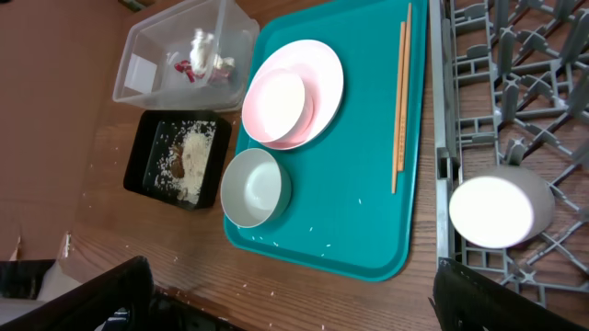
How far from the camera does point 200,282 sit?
0.531 metres

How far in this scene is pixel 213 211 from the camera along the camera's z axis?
0.548 m

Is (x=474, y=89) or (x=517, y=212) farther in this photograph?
(x=474, y=89)

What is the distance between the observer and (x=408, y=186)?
36.5 centimetres

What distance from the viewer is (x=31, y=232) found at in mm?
782

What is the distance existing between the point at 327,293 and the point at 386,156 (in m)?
0.199

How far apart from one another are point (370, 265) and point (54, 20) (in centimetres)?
99.9

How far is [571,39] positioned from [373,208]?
10.01 inches

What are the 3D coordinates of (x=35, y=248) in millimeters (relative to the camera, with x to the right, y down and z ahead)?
(-686, 227, 791)

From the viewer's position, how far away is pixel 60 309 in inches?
2.43

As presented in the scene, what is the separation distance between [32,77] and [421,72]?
3.061ft

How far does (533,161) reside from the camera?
1.007 feet

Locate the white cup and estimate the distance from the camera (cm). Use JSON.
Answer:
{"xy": [502, 210], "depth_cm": 22.1}

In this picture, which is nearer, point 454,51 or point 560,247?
point 560,247

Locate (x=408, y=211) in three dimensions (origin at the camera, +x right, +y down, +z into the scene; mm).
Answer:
(139, 56, 355)

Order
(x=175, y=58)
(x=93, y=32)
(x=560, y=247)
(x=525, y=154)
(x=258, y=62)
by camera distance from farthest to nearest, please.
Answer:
(x=93, y=32)
(x=175, y=58)
(x=258, y=62)
(x=525, y=154)
(x=560, y=247)

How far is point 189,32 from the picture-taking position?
658 mm

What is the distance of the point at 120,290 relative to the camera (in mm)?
78
